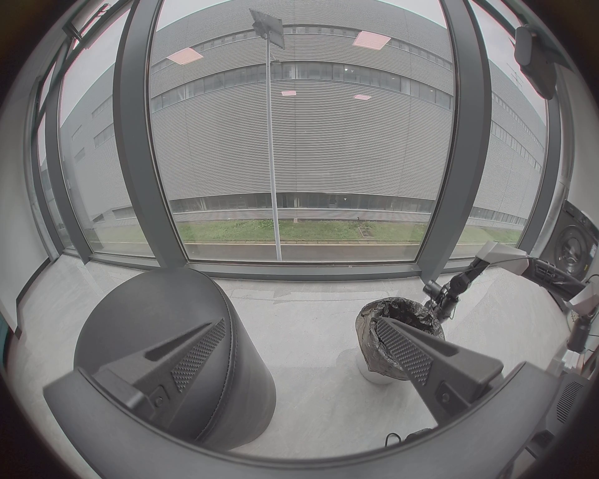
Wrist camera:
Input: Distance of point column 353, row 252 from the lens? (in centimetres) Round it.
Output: 84 centimetres
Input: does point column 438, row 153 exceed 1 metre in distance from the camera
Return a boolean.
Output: False
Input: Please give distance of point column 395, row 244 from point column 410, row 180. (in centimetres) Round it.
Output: 36 centimetres
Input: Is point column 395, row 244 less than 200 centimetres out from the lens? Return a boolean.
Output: True
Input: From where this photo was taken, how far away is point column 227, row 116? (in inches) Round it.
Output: 20 inches
